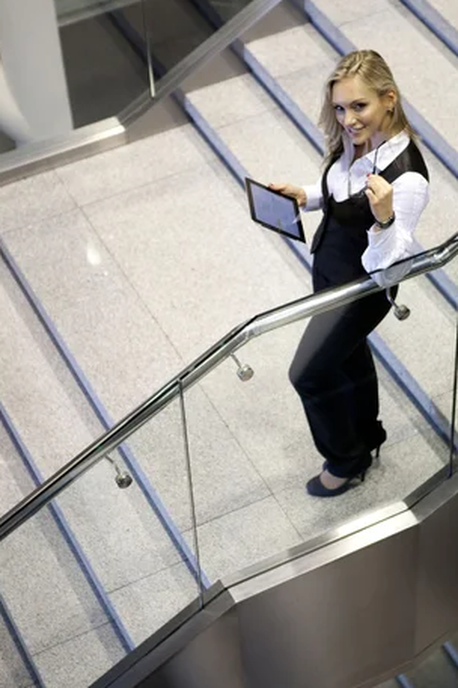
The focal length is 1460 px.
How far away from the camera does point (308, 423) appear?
5.13 metres

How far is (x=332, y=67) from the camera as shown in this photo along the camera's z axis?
684 cm

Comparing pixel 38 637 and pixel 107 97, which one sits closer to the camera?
pixel 38 637

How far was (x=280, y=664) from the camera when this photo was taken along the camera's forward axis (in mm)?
5857

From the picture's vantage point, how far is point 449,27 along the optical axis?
656 cm

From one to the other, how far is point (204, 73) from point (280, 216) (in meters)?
2.51

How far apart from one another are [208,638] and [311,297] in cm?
149

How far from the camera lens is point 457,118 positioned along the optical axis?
20.7 ft

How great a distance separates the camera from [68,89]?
7.02 metres

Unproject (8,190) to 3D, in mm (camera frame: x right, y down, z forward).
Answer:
(-1053, -730, 6968)

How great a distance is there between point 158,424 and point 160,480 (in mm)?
220

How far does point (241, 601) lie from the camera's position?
543 cm

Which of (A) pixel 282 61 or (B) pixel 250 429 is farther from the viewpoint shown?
(A) pixel 282 61

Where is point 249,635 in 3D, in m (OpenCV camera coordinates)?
(0.08, 1.13, 5.65)

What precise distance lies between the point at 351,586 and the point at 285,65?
256cm

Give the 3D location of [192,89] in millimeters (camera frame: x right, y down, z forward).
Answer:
(-179, -1230, 7062)

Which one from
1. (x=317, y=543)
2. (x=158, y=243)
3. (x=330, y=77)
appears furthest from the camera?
(x=158, y=243)

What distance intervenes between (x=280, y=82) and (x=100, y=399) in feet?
5.97

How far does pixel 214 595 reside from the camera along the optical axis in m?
5.47

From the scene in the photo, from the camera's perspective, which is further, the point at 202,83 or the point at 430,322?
the point at 202,83

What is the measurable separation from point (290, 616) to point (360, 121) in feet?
6.85

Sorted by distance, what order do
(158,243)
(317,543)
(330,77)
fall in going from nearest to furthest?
(330,77) < (317,543) < (158,243)

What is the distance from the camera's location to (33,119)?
700 cm
